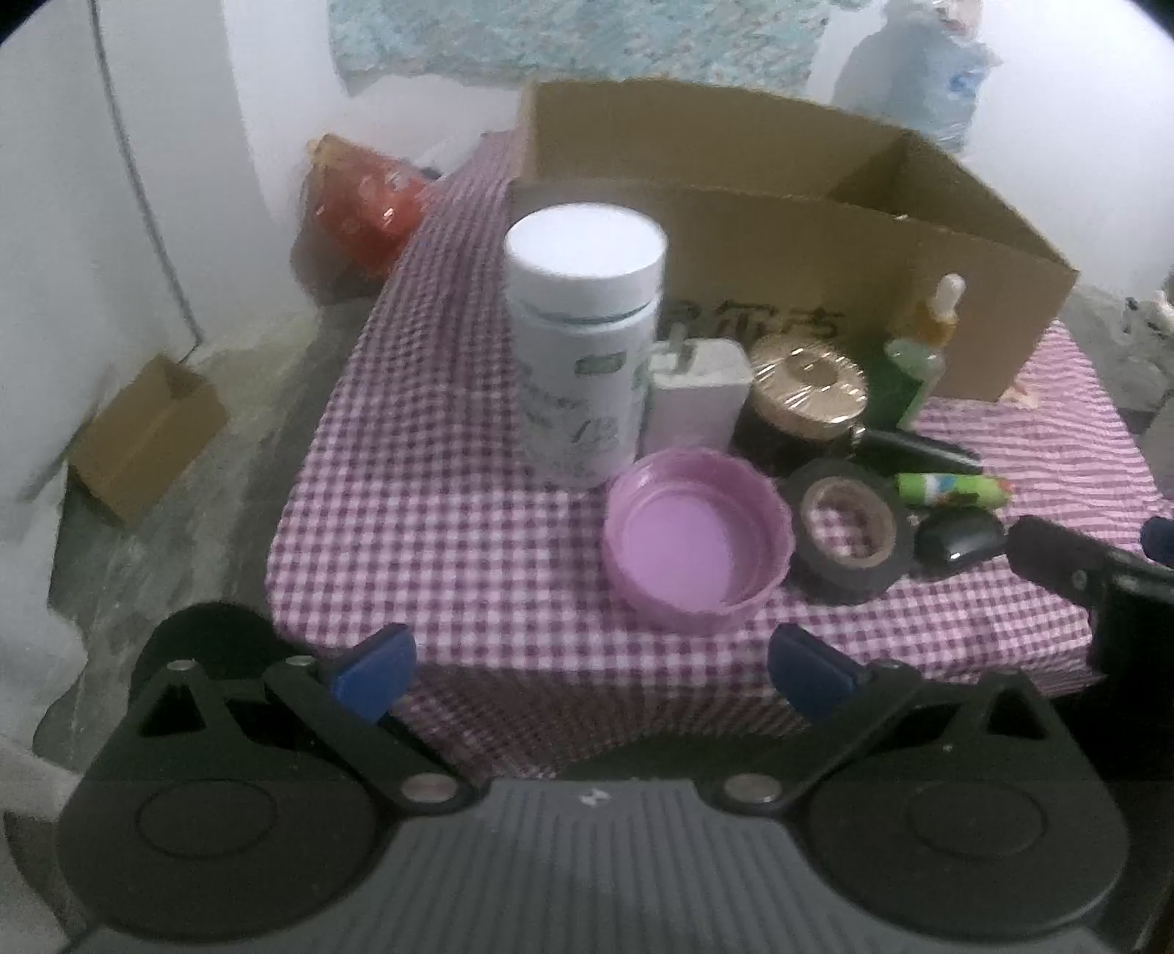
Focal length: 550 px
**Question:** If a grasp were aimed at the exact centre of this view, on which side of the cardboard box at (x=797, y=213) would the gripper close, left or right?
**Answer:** Left

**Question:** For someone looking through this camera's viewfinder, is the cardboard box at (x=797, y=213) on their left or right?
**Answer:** Right

